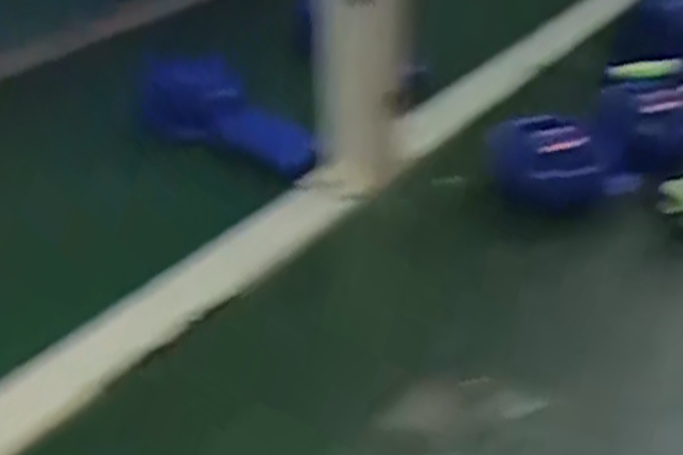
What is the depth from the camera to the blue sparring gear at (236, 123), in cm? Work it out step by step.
Opposite edges: (141, 91), (315, 147)
Physical size across the view ≈ 14.0 cm
Size in pixels = √((315 - 141)² + (147 - 91)²) = 183 px
Focal length ≈ 870 px
Distance = focal length × physical size / size in pixels = 870 × 14.0 / 183 = 66.6 cm
